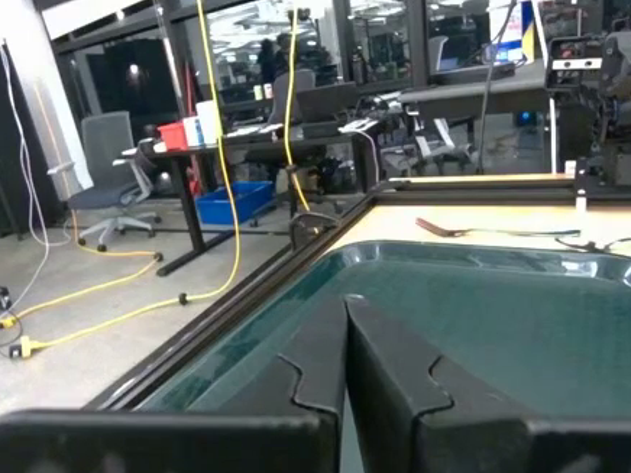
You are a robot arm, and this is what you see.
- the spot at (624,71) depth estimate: 51 cm.
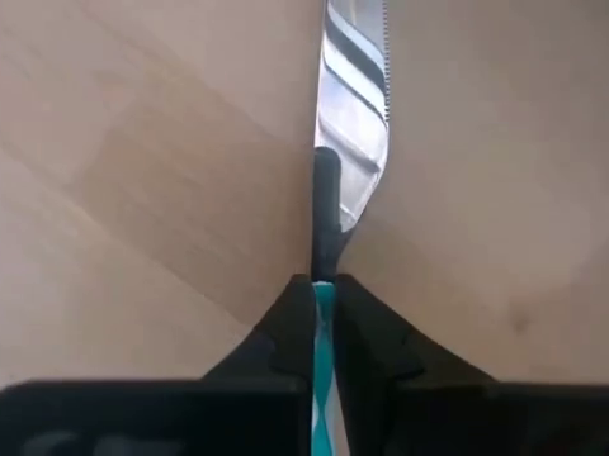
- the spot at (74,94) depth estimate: 11 cm.
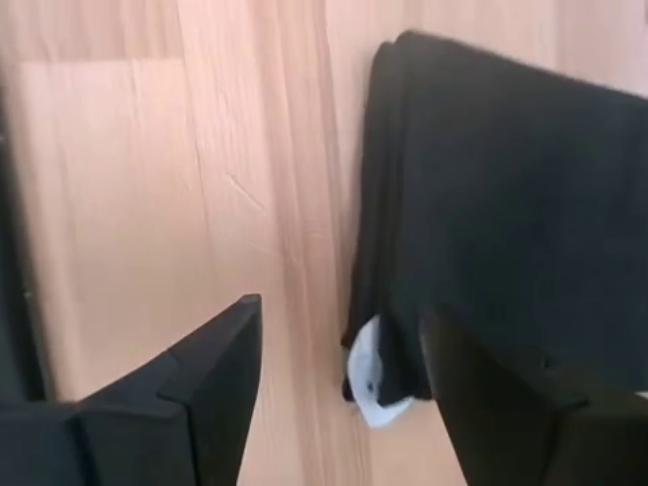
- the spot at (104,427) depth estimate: 4 cm.
